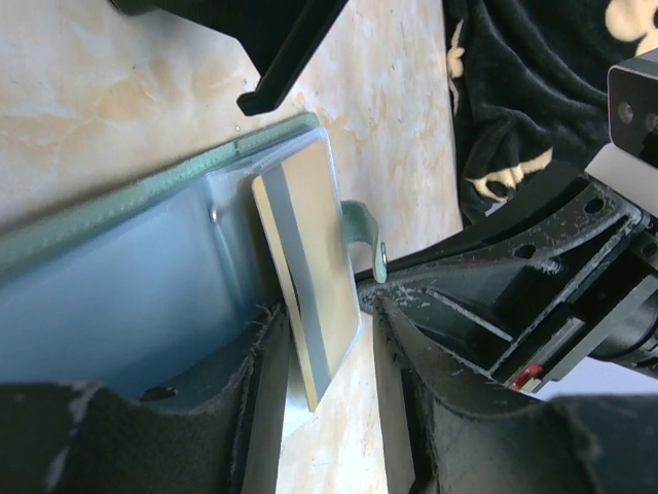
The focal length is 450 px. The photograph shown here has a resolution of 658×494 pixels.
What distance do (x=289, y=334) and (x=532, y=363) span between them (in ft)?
0.408

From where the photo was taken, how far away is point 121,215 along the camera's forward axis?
10.0 centimetres

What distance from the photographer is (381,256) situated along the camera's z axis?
20.0 centimetres

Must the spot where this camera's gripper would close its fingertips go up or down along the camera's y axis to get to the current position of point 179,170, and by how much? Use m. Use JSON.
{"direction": "up", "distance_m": 0.039}

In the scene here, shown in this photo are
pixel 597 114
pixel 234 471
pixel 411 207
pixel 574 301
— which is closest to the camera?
pixel 234 471

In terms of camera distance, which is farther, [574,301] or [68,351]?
[574,301]

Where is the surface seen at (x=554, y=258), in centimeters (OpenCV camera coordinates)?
(9.8, 0.5, 19.3)

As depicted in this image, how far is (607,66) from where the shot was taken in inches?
17.56

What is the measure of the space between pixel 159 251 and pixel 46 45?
4.8 cm

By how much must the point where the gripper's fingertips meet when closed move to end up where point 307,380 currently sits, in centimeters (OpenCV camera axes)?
(-0.7, 2.8, 0.9)

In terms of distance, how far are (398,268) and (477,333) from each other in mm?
56

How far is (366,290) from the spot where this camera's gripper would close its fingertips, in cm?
5.8

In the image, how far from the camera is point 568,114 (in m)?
0.458

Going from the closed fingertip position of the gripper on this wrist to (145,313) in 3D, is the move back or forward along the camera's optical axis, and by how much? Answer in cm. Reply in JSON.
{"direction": "back", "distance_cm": 4.8}

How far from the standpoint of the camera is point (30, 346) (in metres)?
0.079

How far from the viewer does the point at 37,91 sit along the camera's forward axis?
0.084m

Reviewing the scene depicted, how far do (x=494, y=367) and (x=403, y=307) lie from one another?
0.054 m

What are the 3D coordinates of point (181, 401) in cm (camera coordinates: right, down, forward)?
(-2.3, 2.4, 6.7)

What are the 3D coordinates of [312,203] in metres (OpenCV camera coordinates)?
(-0.006, -0.016, 0.162)

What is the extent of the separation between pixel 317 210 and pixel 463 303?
0.091 m

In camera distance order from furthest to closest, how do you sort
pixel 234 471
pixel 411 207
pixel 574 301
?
pixel 411 207 → pixel 574 301 → pixel 234 471

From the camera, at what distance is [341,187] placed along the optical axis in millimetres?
216

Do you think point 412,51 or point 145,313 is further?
point 412,51

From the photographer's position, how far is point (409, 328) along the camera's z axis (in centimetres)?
11.0

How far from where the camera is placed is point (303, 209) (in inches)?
6.15

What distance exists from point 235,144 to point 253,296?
48 millimetres
